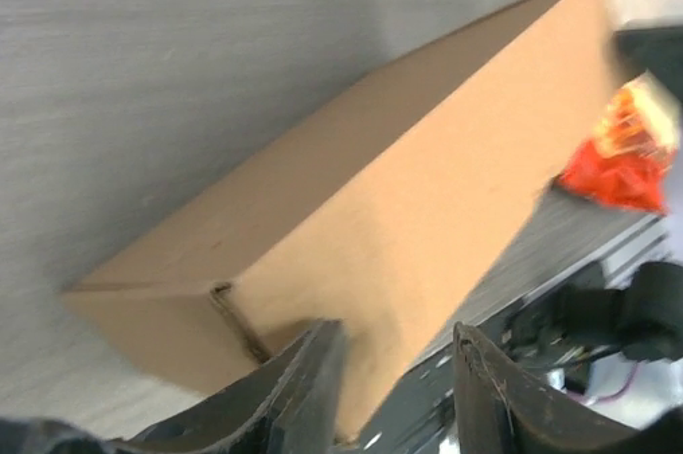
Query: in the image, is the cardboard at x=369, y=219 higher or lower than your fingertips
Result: higher
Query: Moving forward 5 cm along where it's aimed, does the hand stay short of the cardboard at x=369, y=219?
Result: no
